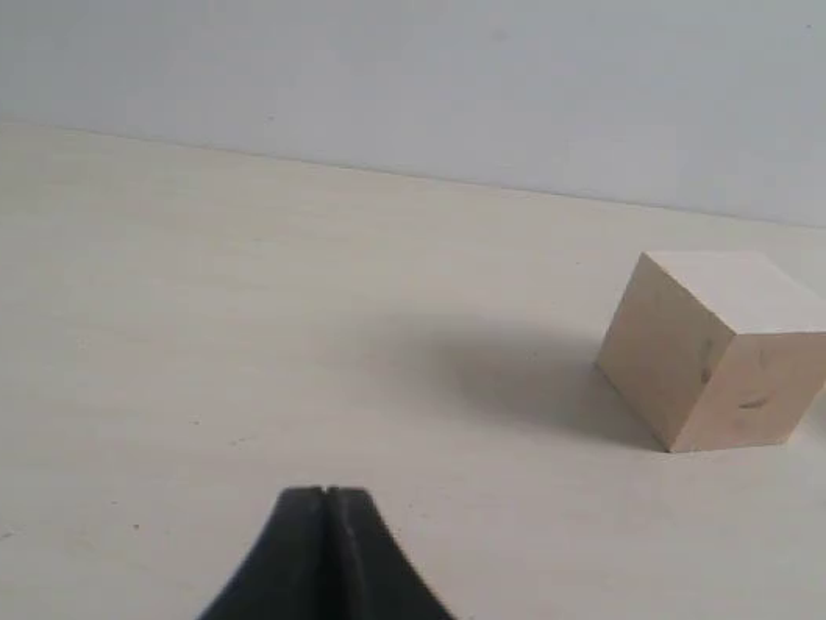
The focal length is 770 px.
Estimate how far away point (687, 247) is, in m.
0.629
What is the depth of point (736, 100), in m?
0.638
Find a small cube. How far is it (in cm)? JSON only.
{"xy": [712, 350], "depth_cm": 38.1}
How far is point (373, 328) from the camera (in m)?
0.471
